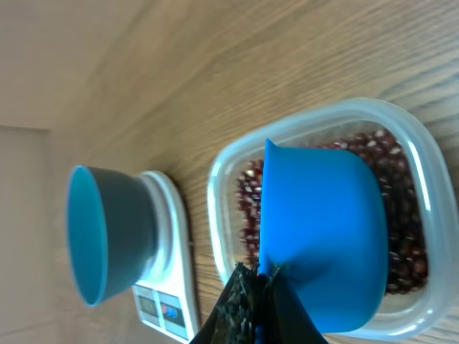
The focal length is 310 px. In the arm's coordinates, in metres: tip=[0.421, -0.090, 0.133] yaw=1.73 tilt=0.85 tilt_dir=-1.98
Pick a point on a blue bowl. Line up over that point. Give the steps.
Blue bowl: at (111, 215)
Where the gripper would land: (393, 235)
Gap right in the image: about -0.273 m
Gap up in the image: about -0.017 m (measured in the arm's xy plane; from this camera angle, the point appears above the landing spot)
Image right, in the arm's axes = (cos(yaw), sin(yaw)) = (cos(1.73), sin(1.73)) = (-0.159, 0.987)
Image up, in the arm's axes = (-sin(yaw), cos(yaw)) = (-0.987, -0.159)
Move = gap right * image right + gap up * image up = -0.273 * (-0.159, 0.987) + (-0.017) * (-0.987, -0.159) = (0.060, -0.267) m
Target = tip + move = (0.421, -0.090) + (0.060, -0.267) = (0.481, -0.357) m
Distance to move = sqrt(0.060^2 + (-0.267)^2) = 0.274 m
Lined up before the move (within 0.02 m)? 0.274 >= 0.02, so no
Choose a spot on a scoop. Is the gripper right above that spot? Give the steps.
Scoop: at (323, 223)
Where the gripper would land: (393, 235)
Gap right in the image: about 0.000 m
Gap up in the image: about 0.015 m
Image right, in the arm's axes = (cos(yaw), sin(yaw)) = (cos(1.73), sin(1.73)) = (-0.159, 0.987)
Image up, in the arm's axes = (-sin(yaw), cos(yaw)) = (-0.987, -0.159)
Move = gap right * image right + gap up * image up = 0.000 * (-0.159, 0.987) + 0.015 * (-0.987, -0.159) = (-0.015, -0.002) m
Target = tip + move = (0.421, -0.090) + (-0.015, -0.002) = (0.406, -0.092) m
Distance to move = sqrt((-0.015)^2 + (-0.002)^2) = 0.015 m
Lined up (within 0.02 m)? 0.015 < 0.02, so yes
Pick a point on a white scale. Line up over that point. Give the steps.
White scale: at (164, 290)
Where the gripper would land: (393, 235)
Gap right in the image: about -0.305 m
Gap up in the image: about -0.126 m
Image right, in the arm's axes = (cos(yaw), sin(yaw)) = (cos(1.73), sin(1.73)) = (-0.159, 0.987)
Image up, in the arm's axes = (-sin(yaw), cos(yaw)) = (-0.987, -0.159)
Move = gap right * image right + gap up * image up = -0.305 * (-0.159, 0.987) + (-0.126) * (-0.987, -0.159) = (0.173, -0.281) m
Target = tip + move = (0.421, -0.090) + (0.173, -0.281) = (0.594, -0.371) m
Distance to move = sqrt(0.173^2 + (-0.281)^2) = 0.330 m
Lined up before the move (within 0.02 m)? 0.330 >= 0.02, so no
